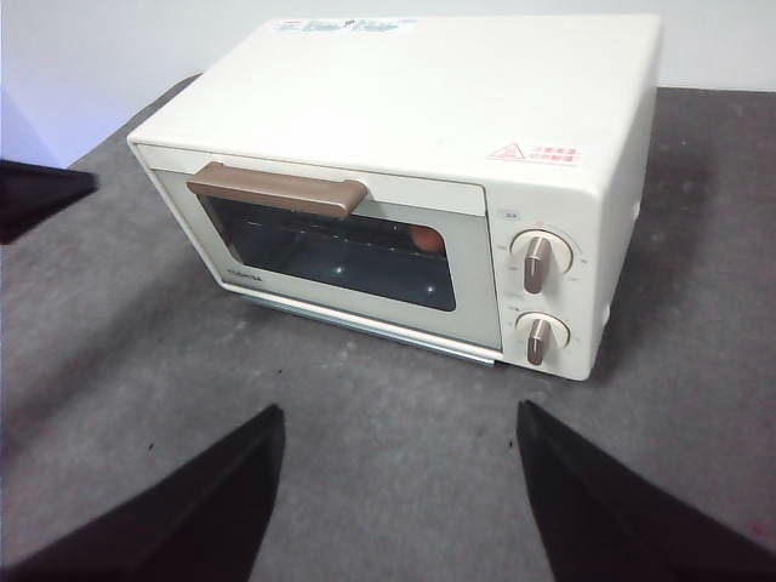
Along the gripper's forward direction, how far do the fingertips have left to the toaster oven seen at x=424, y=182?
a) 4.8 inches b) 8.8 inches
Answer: b
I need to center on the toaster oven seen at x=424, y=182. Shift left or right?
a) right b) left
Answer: a
